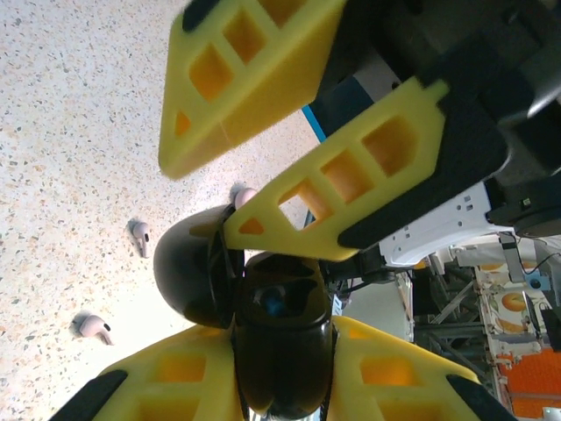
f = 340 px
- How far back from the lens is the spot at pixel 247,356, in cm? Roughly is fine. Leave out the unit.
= 7
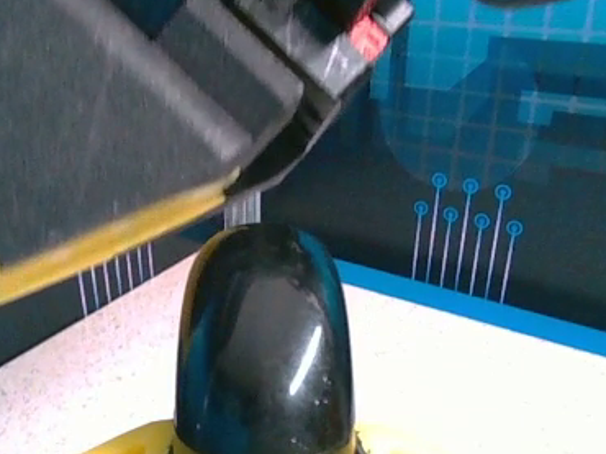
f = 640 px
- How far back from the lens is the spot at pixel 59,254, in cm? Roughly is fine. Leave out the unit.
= 8
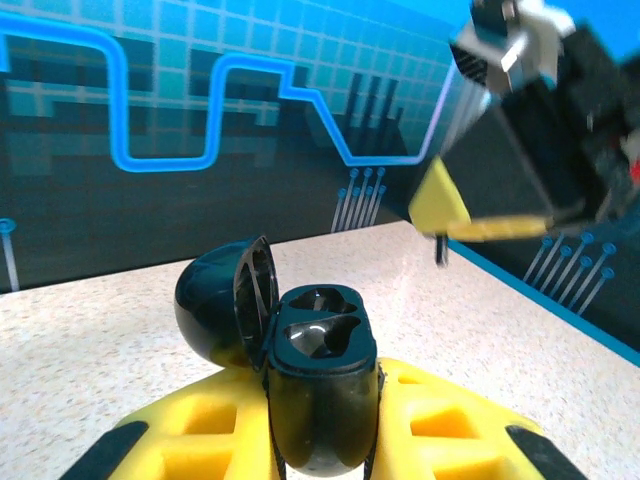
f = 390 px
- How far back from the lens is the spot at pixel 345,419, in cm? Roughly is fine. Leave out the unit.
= 7
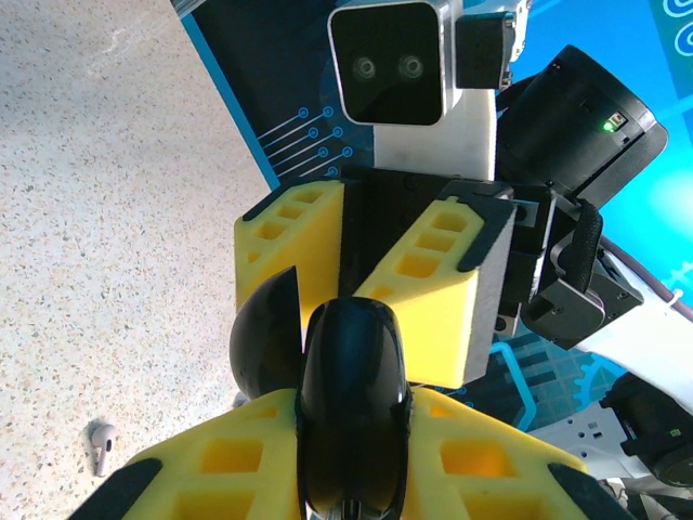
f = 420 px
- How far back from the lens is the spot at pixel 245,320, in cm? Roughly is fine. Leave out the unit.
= 10
